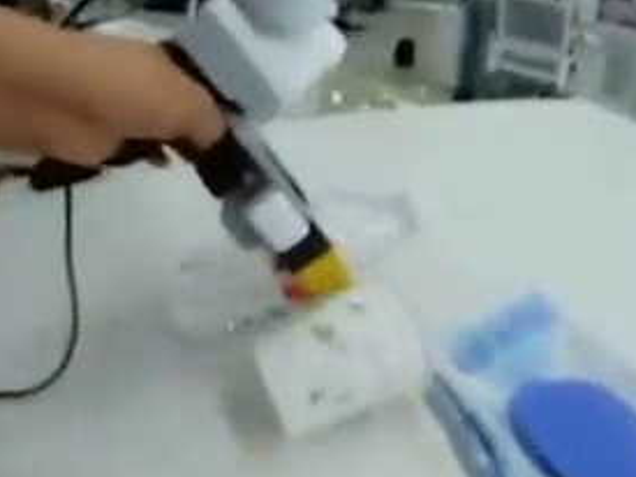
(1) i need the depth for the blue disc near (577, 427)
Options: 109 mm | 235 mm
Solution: 235 mm
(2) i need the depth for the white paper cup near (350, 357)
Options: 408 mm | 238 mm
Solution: 238 mm
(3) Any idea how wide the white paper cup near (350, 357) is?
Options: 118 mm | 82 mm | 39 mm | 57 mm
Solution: 57 mm
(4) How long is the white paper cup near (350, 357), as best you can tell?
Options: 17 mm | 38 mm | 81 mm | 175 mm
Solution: 81 mm
